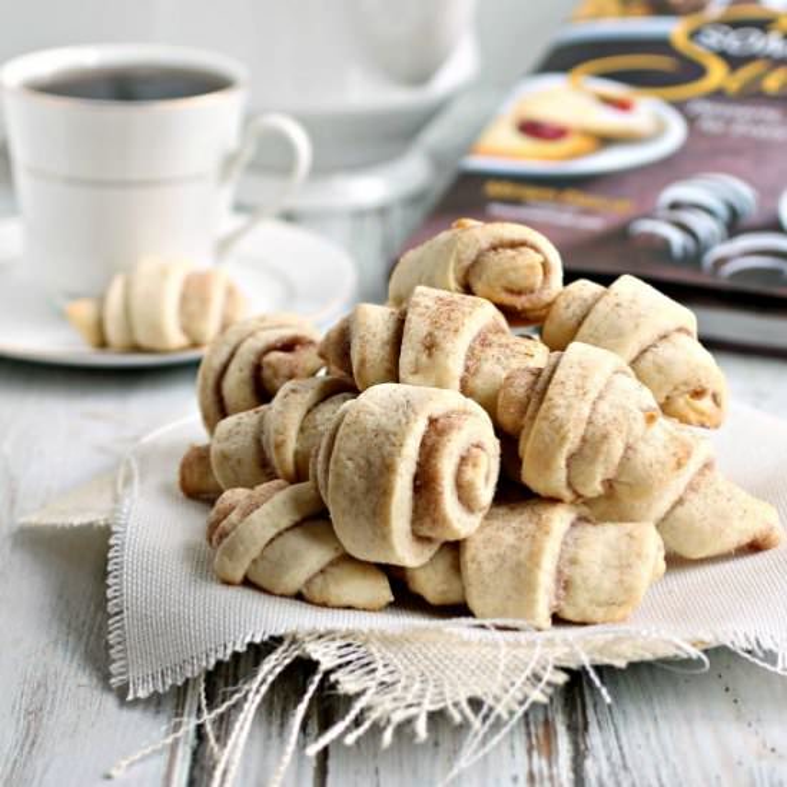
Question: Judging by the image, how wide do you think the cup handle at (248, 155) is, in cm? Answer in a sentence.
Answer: A grasp on the cup handle at (248, 155) requires a jaw opening of about 2.6 cm.

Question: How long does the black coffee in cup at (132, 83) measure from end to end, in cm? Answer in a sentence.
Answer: Based on the photo, the length of the black coffee in cup at (132, 83) is estimated at 7.0 cm.

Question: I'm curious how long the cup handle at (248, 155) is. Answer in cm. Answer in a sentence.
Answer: Physically, the cup handle at (248, 155) is about 5.6 cm in length.

